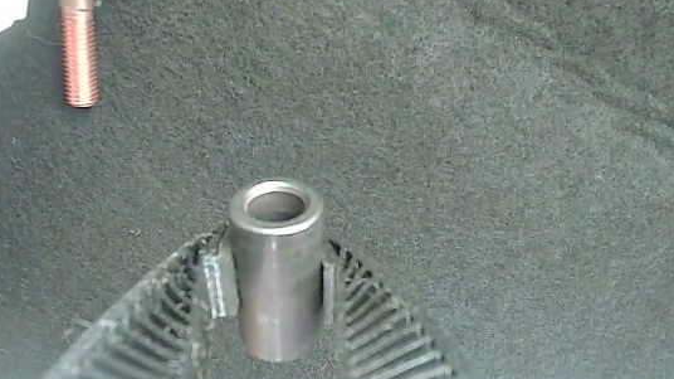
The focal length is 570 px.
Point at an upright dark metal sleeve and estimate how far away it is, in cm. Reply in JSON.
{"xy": [277, 271], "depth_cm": 11.5}
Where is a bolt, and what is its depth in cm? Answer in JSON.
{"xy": [77, 42], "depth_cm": 17.8}
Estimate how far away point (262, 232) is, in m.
0.111
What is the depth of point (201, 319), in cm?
10.3
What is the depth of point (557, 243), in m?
0.208
